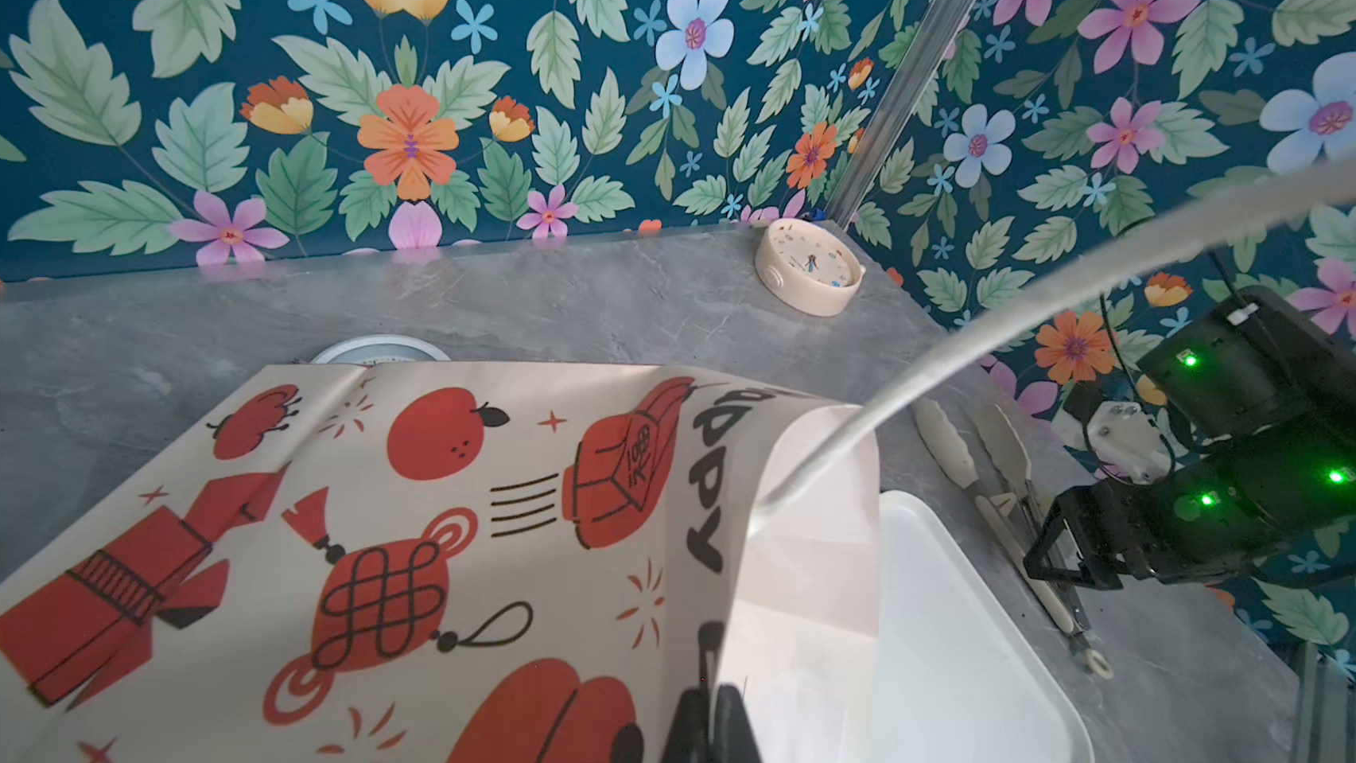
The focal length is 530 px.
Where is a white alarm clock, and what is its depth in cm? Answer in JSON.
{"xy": [811, 270], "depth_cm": 60.7}
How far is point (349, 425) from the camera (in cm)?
22.6
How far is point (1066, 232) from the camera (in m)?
0.630
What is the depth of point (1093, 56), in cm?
56.8
